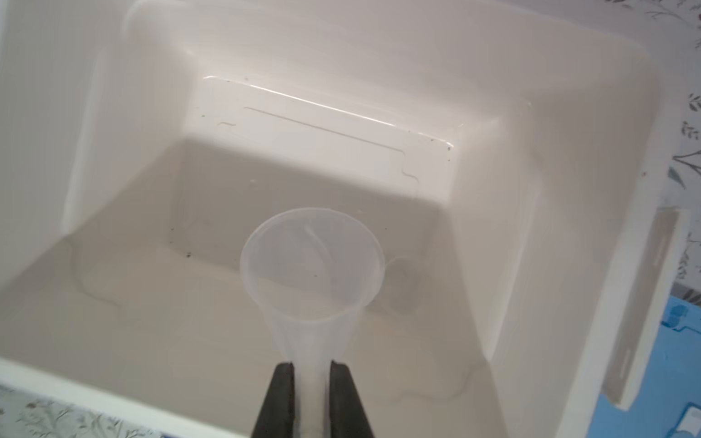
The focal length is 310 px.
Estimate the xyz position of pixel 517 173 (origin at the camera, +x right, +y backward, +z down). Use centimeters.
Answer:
(11.4, -22.9, -3.0)

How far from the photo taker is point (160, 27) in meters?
0.21

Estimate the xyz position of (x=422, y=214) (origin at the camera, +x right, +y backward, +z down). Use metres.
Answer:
(0.070, -0.321, -0.005)

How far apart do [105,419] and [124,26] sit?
374 mm

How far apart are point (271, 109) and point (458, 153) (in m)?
0.19

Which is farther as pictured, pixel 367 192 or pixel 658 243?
pixel 367 192

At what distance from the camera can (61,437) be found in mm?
309

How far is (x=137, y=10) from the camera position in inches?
7.33

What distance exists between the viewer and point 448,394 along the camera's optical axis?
0.733ft

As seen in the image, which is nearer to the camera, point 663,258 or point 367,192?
point 663,258

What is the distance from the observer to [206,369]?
0.17 m

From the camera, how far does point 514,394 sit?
0.19m

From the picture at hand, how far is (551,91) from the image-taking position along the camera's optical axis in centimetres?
19.1

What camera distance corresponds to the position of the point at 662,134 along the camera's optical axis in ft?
0.50

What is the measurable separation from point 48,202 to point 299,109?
0.701 feet

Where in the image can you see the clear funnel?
(311, 268)

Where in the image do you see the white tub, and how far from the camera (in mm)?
(351, 27), 183 mm

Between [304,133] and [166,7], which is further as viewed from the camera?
[304,133]

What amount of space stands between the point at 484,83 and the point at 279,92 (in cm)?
18.7
